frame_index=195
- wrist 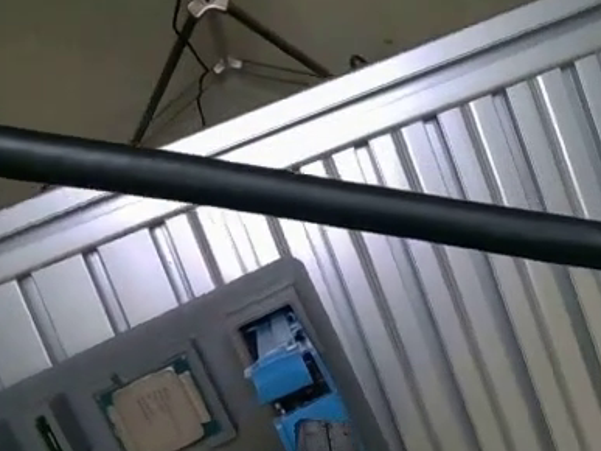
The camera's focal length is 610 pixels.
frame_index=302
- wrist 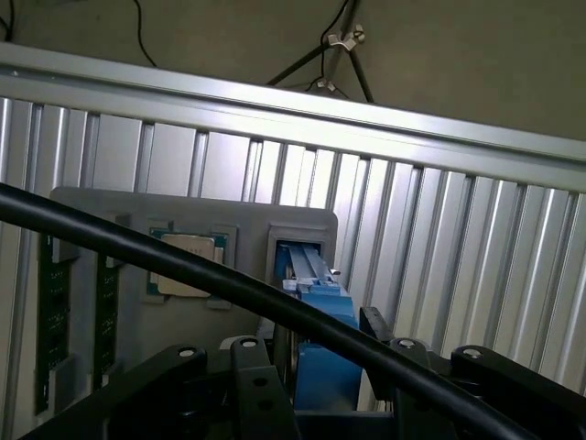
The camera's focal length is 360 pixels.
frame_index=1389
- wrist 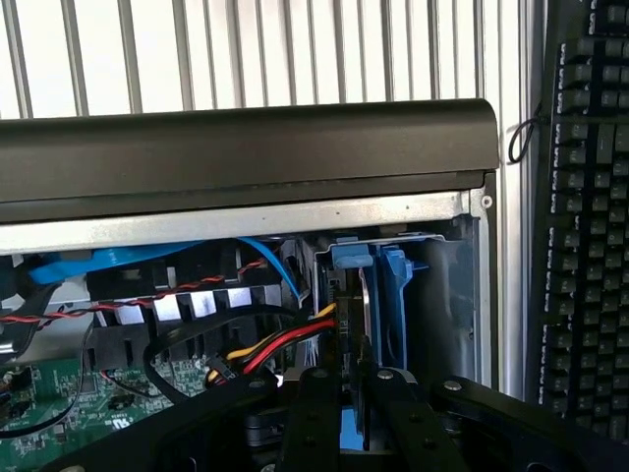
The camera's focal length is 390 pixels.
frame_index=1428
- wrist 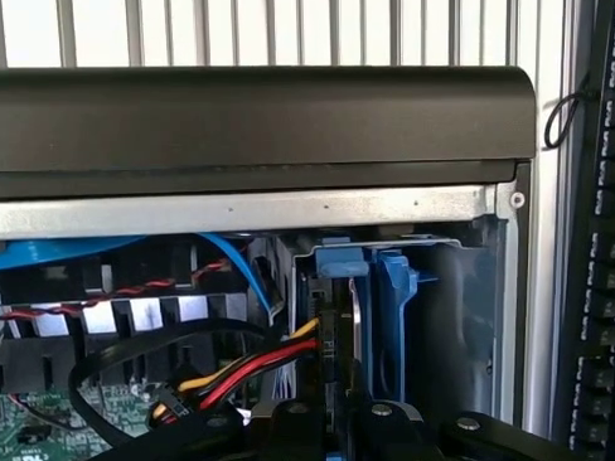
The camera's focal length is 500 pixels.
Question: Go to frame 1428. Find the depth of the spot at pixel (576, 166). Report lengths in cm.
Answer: 34.8 cm

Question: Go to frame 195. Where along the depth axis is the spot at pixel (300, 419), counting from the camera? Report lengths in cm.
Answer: 16.7 cm

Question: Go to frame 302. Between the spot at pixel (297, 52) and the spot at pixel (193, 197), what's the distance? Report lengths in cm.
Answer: 99.0 cm

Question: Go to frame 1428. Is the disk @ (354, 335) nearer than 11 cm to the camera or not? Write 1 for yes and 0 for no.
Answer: 0

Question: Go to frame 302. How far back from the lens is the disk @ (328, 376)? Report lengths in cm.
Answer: 9.9 cm

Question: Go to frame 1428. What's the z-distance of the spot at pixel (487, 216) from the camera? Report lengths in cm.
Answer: 16.4 cm

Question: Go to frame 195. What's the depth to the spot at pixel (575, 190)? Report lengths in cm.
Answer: 34.6 cm

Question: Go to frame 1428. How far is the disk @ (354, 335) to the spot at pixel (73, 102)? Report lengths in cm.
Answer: 12.0 cm

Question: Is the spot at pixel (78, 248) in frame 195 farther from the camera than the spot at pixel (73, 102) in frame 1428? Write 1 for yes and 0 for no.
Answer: 1

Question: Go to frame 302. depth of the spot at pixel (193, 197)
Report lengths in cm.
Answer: 25.6 cm

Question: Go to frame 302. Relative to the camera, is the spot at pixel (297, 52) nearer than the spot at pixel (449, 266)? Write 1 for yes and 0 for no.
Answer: 0

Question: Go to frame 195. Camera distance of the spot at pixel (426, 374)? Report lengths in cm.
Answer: 33.8 cm

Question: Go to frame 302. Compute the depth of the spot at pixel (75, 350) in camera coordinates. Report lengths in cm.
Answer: 25.8 cm

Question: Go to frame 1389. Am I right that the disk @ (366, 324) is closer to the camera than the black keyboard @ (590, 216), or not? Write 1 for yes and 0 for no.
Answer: 1

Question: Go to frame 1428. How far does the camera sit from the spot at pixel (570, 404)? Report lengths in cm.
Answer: 35.0 cm

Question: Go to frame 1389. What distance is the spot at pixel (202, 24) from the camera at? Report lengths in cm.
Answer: 29.8 cm

